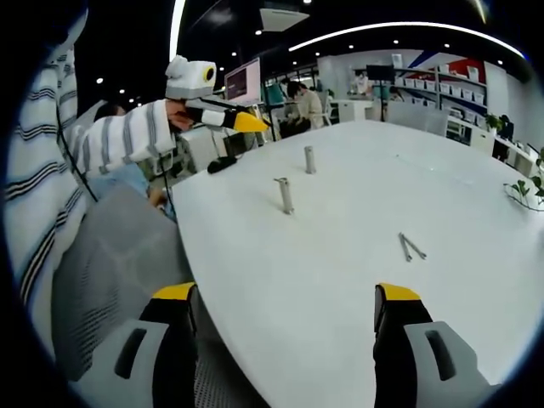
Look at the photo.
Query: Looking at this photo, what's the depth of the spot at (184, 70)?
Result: Estimated at 177 millimetres.
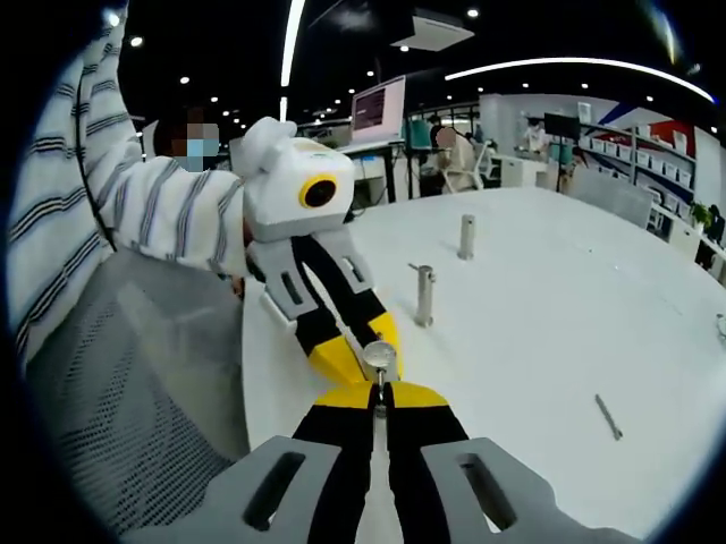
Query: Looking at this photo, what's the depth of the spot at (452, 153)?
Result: Estimated at 2009 millimetres.
